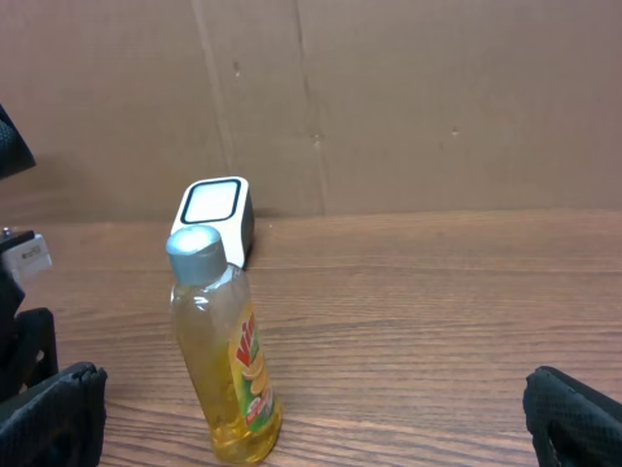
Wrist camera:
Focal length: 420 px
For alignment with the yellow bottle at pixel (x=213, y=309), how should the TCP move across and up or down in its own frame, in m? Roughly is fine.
0.06 m left, 0.07 m down
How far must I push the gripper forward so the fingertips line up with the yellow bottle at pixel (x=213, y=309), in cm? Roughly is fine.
about 13 cm
